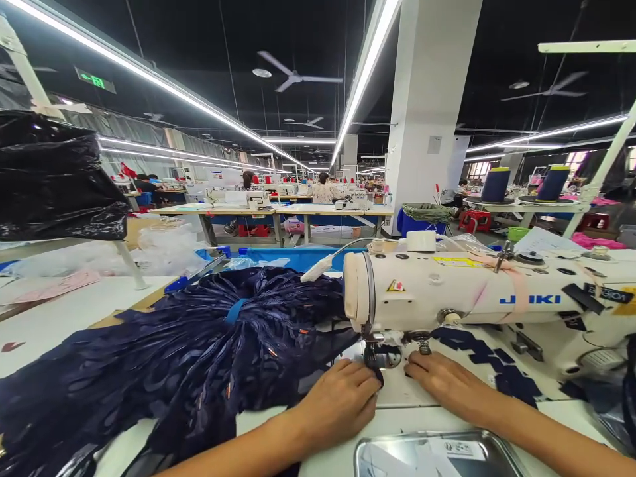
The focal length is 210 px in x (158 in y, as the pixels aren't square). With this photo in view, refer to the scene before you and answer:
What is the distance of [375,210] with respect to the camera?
2.031 metres

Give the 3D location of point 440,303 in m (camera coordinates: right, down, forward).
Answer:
(0.135, 0.096, 0.216)

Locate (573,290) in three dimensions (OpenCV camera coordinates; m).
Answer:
(0.288, 0.078, 0.201)

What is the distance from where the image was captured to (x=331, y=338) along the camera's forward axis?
39.3cm

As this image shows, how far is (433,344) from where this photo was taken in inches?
14.05

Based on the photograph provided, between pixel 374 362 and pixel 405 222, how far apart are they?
2627 mm

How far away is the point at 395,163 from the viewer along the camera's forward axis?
2.502m

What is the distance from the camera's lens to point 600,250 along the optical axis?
244mm

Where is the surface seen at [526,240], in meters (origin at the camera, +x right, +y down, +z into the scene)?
(0.680, 0.010, 0.603)

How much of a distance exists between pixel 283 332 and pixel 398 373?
0.197 m

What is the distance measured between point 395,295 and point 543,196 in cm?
59.8

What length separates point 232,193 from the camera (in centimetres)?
217.7

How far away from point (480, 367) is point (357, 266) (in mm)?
321

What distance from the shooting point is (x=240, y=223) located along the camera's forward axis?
11.775 ft

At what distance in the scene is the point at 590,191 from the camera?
44.7cm

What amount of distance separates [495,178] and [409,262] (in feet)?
1.467

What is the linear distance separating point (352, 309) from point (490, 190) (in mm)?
530

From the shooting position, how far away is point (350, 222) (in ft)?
7.778
